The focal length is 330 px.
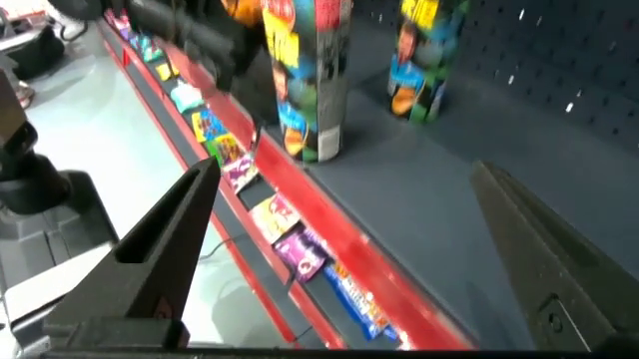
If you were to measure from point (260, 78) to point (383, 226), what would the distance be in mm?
280

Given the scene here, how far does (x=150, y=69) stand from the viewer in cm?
125.1

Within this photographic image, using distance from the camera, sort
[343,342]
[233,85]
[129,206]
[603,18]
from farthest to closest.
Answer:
[129,206] → [343,342] → [233,85] → [603,18]

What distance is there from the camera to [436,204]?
1.015 feet

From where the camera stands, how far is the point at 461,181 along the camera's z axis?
327mm

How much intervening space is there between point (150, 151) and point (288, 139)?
1697 mm

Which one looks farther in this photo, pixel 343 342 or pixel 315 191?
pixel 343 342

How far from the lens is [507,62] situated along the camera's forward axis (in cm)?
41.0

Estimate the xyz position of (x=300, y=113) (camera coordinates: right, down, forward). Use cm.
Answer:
(-1.5, -6.0, 29.1)

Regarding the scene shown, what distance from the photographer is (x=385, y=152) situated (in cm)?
35.8

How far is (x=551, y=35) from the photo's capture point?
14.18 inches

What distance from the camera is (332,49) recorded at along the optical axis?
0.812 ft

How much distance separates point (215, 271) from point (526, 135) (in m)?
1.145

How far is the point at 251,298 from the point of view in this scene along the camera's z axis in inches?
45.95

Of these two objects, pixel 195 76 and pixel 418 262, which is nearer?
pixel 418 262

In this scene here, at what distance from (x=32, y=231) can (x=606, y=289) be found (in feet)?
2.121

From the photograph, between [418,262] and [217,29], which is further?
[217,29]

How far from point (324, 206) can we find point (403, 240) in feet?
0.258

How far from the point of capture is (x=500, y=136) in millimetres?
369

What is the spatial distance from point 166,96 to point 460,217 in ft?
3.626

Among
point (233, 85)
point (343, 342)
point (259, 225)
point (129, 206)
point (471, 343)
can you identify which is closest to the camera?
point (471, 343)

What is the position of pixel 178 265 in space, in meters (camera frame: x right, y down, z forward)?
(-0.038, 0.023, 0.091)

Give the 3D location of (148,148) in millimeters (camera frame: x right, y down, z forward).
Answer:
(-920, -180, 1799)
